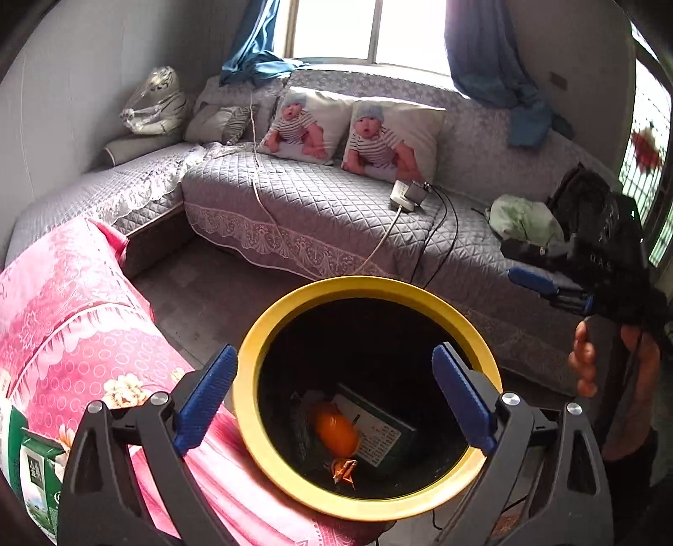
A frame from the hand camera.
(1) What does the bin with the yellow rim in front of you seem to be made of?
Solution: Plastic, by the look of it
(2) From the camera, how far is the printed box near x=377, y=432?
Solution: 0.319 m
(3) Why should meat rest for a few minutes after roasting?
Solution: Resting helps the meat hold on to its juices when it's cut.
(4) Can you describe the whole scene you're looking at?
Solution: I'm in a living room, looking over a dark bin with a few items in it, beside a surface draped in a pink patterned cloth. Behind it is a grey sofa with two cushions showing a baby, under a window with blue curtains. On the right, someone's hand is by another black device.
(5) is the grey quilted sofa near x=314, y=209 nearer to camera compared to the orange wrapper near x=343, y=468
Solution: no
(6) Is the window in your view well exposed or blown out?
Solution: Blown out to white
